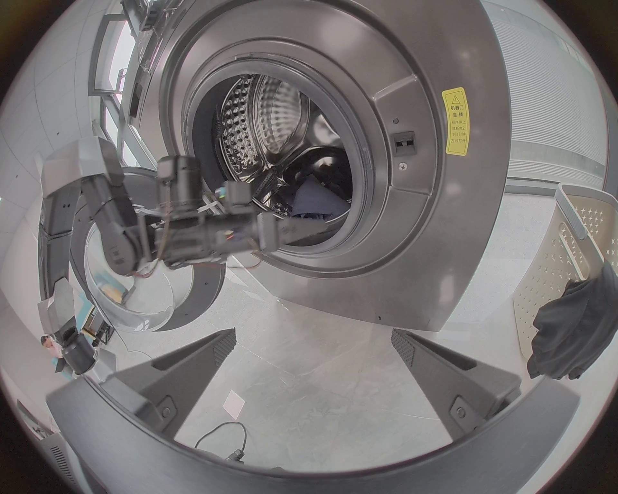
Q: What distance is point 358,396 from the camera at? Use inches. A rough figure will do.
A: ~13 in
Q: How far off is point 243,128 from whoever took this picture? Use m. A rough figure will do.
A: ~0.44 m
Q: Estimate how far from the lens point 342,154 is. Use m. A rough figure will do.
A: ~0.42 m
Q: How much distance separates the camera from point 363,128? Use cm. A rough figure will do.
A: ~13 cm
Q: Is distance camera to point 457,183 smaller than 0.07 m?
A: No
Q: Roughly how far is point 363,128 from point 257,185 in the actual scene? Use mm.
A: ~419 mm
